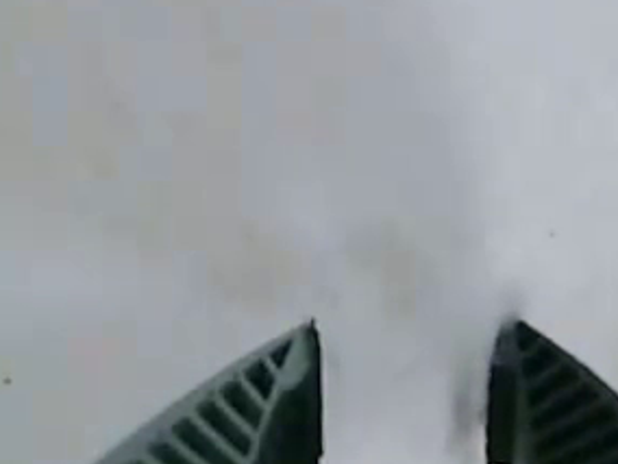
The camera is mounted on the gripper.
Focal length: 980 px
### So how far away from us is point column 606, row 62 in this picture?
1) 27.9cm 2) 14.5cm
2

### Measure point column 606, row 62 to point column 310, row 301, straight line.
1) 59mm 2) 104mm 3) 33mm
1

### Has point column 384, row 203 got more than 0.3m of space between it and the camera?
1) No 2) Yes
1

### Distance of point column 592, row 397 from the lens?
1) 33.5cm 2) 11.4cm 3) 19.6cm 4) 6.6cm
2

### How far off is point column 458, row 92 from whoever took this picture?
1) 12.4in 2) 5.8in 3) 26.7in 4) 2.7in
2

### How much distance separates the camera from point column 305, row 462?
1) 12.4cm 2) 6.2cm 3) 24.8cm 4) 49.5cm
1

